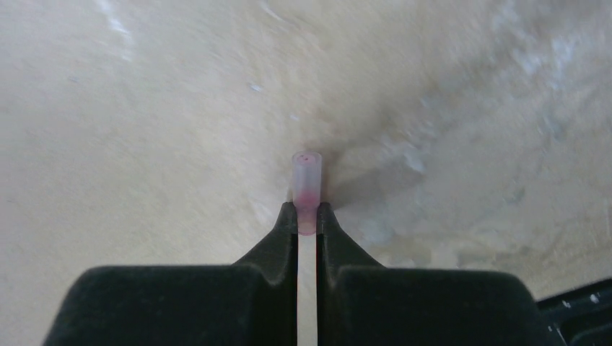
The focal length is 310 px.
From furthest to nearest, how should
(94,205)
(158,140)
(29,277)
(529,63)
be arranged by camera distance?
(29,277), (94,205), (158,140), (529,63)

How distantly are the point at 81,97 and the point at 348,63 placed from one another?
0.120 metres

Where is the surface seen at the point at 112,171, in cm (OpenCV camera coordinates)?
(-10.0, -0.3, 15.6)

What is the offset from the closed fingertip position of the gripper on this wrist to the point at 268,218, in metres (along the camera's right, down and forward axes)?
(-0.021, 0.005, 0.011)

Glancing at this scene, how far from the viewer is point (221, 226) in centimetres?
16.5

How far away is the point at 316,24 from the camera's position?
0.384 ft

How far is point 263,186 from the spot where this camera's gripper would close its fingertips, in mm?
25

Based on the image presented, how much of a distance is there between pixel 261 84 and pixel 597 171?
149 mm

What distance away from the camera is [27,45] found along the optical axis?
13.1 centimetres

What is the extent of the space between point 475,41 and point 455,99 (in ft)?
0.072

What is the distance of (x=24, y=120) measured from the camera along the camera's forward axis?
14.7 cm

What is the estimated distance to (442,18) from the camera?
112 millimetres

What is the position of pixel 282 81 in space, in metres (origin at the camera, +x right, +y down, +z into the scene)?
(-0.012, -0.039, 0.128)

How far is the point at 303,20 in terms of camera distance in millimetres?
117

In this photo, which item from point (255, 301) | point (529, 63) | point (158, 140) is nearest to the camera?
point (255, 301)

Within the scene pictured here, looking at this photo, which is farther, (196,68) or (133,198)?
(133,198)

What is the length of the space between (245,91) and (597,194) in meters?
0.163

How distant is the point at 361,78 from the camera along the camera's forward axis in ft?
0.409

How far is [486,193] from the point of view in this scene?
0.142 meters

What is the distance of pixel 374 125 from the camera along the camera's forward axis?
0.436 ft

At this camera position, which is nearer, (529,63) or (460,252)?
(529,63)

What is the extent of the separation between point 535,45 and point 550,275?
119mm

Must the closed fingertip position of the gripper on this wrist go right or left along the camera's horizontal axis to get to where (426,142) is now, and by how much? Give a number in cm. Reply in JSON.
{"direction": "right", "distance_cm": 5.1}

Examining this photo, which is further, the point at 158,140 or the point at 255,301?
the point at 158,140

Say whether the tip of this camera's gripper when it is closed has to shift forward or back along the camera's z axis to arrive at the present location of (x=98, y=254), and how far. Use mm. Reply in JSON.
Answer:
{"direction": "forward", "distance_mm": 34}

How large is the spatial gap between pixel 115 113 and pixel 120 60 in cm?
2.5

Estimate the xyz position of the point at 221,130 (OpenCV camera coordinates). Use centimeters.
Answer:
(-4.1, -2.1, 14.0)
